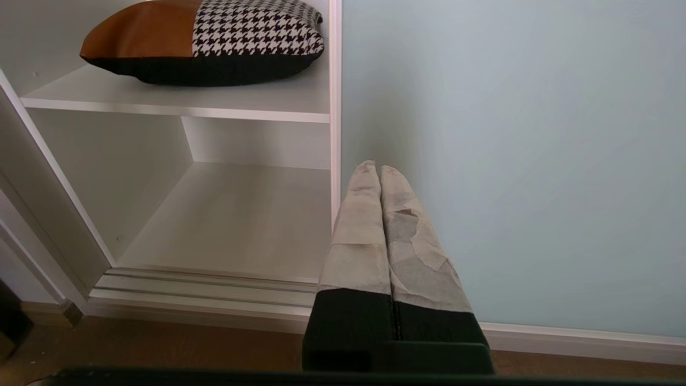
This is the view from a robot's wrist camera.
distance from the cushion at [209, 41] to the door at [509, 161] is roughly five hundred thirty-three millimetres
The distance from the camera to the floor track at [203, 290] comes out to eight hundred twenty-one millimetres.
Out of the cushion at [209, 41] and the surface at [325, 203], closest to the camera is the cushion at [209, 41].
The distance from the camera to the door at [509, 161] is five hundred eighteen millimetres.
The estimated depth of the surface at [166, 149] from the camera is one thousand thirty-seven millimetres.
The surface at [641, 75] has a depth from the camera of four hundred twenty-nine millimetres.
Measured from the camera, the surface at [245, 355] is seven hundred seventy-one millimetres away.
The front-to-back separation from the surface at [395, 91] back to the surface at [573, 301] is two hundred sixty-three millimetres.
